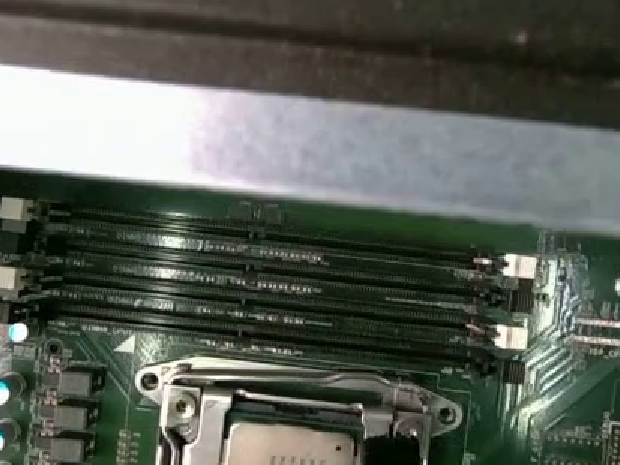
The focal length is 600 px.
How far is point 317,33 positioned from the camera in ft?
0.123

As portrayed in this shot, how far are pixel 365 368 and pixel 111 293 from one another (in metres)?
0.083

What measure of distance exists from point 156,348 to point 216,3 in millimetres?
165

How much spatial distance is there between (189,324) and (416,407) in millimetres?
75

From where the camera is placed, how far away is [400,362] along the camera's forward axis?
7.27 inches

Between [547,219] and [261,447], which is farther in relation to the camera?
[261,447]

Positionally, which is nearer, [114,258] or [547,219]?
[547,219]

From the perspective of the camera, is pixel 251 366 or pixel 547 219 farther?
pixel 251 366

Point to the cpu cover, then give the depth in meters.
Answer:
(296,386), 0.185 meters

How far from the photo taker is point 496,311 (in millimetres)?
174

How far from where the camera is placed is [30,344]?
0.190 meters

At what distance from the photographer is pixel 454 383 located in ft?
0.608

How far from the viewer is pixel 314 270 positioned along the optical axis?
185 millimetres

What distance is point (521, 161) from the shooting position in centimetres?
3.8

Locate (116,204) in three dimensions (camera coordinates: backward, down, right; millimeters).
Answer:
(-188, -9, -61)

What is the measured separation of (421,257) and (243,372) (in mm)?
66

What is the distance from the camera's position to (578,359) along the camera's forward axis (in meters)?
0.184

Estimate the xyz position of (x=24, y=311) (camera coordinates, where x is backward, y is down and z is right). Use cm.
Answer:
(-17.8, 2.3, -8.5)
